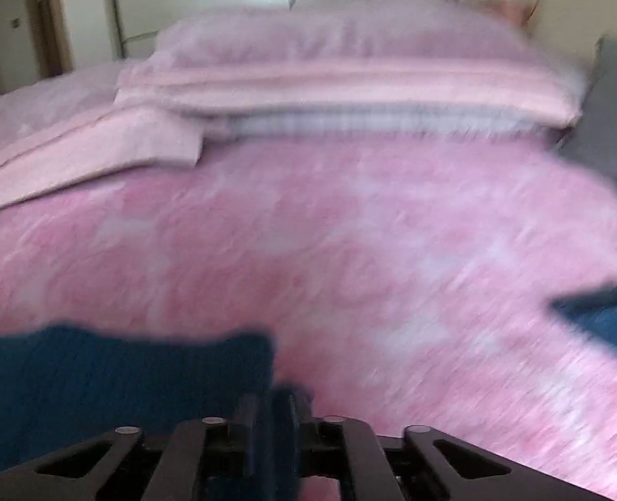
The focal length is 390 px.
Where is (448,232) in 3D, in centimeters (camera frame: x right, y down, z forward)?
(12.7, -1.9, 34.4)

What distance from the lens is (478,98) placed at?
546mm

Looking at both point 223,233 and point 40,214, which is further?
point 40,214

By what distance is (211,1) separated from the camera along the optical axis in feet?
4.855

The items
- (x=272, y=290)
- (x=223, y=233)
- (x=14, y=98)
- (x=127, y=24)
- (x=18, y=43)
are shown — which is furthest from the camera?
(x=18, y=43)

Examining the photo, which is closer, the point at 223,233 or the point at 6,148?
the point at 223,233

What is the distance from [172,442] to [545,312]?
0.893 feet

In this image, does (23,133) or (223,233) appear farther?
(23,133)

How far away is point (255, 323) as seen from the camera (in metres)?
0.256

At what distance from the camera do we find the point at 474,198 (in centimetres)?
40.4

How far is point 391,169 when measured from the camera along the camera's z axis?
470mm

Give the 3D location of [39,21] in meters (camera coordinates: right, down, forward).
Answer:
(-1.674, -1.631, 1.831)

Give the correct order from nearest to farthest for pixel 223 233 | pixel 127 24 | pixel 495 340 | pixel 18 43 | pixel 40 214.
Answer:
pixel 495 340 → pixel 223 233 → pixel 40 214 → pixel 127 24 → pixel 18 43

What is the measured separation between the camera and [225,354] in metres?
0.173

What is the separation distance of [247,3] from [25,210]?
4.881 ft

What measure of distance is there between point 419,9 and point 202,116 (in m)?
0.433

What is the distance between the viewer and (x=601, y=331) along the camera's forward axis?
0.756 feet

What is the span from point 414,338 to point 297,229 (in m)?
0.160

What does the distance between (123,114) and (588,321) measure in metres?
0.558

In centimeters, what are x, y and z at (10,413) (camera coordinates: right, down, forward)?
(-15.1, 7.8, 14.5)

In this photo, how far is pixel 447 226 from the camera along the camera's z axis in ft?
1.158

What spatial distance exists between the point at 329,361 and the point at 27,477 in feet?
0.617

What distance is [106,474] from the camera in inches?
2.26
